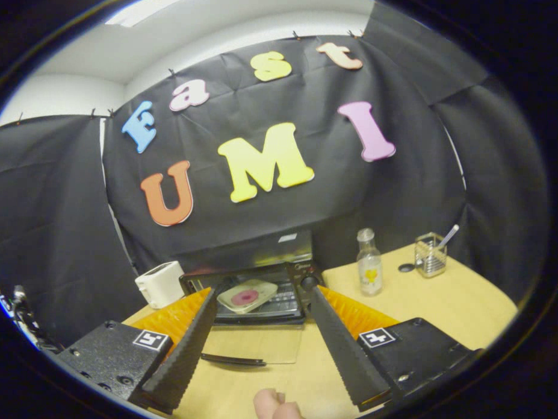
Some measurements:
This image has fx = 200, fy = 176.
I need to know if the surface at [269, 125] is closer than 60 cm to the camera.
=> no
Determine whether the surface at [173, 159] is positioned farther from the camera than the surface at [164, 333].
=> yes
does the surface at [355, 124] exceed 140 cm in distance from the camera
=> no
